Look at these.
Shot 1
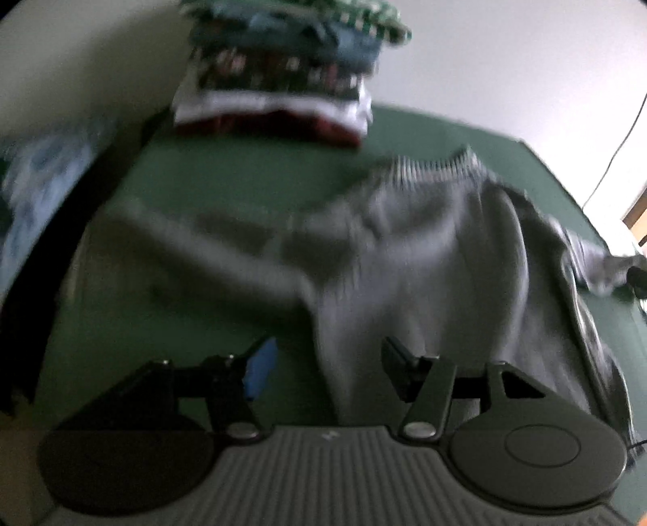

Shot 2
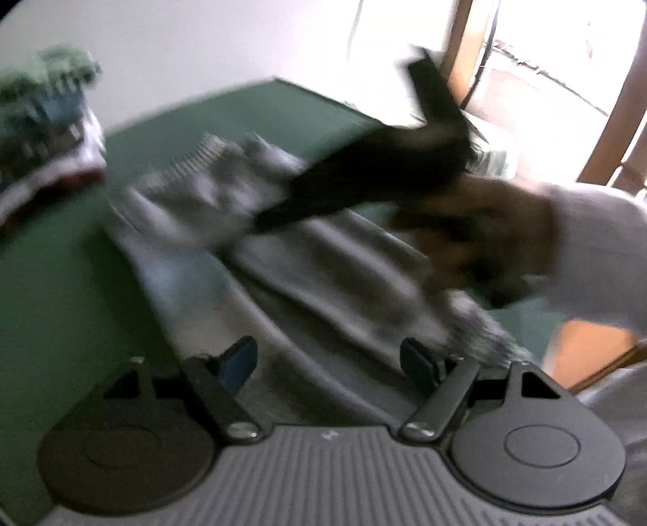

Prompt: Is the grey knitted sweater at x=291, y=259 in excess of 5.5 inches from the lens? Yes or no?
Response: Yes

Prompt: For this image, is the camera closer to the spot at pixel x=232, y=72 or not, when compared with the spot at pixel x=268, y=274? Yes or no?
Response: No

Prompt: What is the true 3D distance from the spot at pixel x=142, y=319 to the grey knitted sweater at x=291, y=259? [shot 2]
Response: 6 inches

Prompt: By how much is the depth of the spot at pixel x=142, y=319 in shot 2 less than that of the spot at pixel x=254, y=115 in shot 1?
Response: 3 inches

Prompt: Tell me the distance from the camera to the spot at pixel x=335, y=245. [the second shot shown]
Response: 11 inches

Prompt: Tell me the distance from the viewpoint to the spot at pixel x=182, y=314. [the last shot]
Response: 9 inches

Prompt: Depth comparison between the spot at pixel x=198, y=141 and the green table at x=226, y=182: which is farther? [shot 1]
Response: The spot at pixel x=198, y=141

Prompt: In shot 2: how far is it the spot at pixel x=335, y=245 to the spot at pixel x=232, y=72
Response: 23 inches

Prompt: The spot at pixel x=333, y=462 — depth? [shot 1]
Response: 2 inches

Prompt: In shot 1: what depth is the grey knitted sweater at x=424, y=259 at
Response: 10 inches

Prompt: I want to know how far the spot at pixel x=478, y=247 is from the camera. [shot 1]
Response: 11 inches

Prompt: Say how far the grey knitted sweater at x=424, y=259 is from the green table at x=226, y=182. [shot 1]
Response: 8 inches

